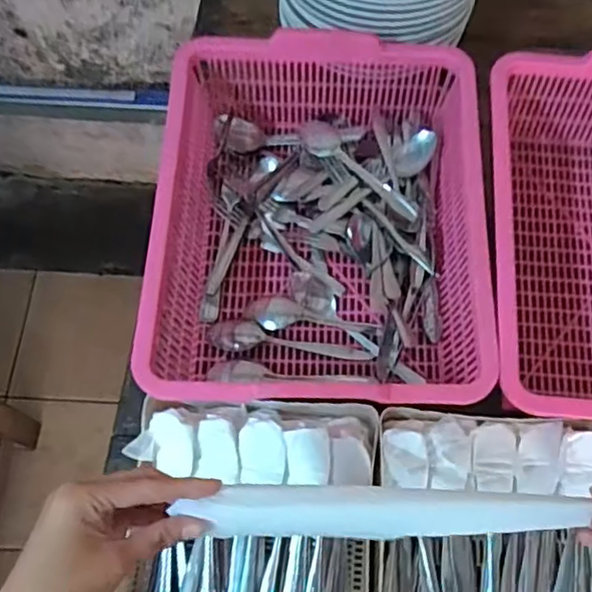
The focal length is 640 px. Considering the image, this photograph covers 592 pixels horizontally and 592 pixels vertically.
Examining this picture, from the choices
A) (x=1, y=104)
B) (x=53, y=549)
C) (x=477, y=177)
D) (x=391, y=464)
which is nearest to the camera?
(x=53, y=549)

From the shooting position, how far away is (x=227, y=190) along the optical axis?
738mm

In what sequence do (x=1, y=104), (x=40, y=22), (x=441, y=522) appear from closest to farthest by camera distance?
(x=441, y=522) < (x=40, y=22) < (x=1, y=104)

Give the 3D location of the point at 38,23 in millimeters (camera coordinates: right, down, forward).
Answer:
(-532, -564, 1390)

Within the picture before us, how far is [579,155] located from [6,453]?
1126 millimetres

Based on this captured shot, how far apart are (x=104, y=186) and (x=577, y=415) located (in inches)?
54.93

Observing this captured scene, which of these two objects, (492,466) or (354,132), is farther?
(354,132)

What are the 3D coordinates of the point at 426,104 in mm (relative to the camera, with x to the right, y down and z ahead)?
(149, -217, 732)

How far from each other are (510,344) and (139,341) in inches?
12.60

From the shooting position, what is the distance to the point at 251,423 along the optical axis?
1.842 ft

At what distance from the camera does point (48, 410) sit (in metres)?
1.43

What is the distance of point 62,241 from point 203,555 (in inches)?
51.04

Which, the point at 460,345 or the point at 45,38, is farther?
the point at 45,38

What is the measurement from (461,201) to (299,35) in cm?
25.3

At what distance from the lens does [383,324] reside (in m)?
0.67

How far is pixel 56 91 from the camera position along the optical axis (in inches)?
61.78

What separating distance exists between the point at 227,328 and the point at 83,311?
0.98 meters

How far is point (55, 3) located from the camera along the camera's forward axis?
4.353 ft

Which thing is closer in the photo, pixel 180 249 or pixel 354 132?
pixel 180 249

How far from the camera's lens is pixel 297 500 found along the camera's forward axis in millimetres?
374

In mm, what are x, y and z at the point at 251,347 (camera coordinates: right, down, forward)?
(-44, 53, 657)

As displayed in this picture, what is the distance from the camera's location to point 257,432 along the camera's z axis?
1.831ft

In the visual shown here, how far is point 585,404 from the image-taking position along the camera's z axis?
0.53 metres
